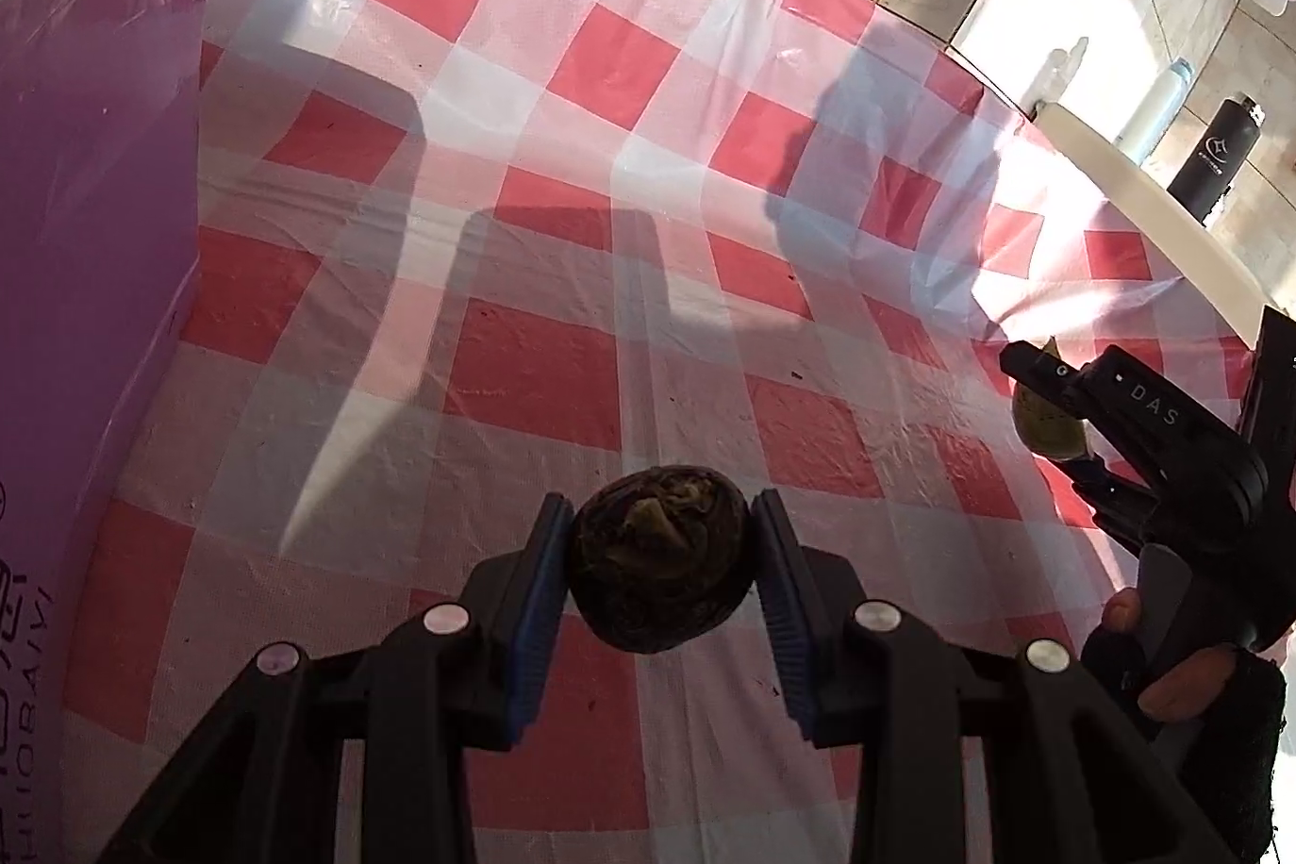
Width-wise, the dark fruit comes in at 38 millimetres.
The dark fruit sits 99 millimetres from the camera.
